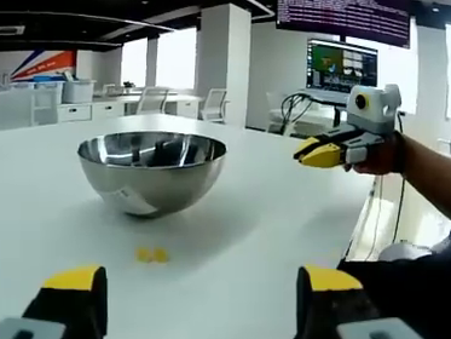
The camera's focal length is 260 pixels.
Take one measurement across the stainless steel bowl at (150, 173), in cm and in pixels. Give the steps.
Real size ≈ 15.1 cm
Edges: (86, 174), (218, 174)
Size in pixels = 218 - 86 = 132 px
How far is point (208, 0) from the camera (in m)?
4.410
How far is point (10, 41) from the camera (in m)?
4.941
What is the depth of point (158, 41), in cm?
555.0
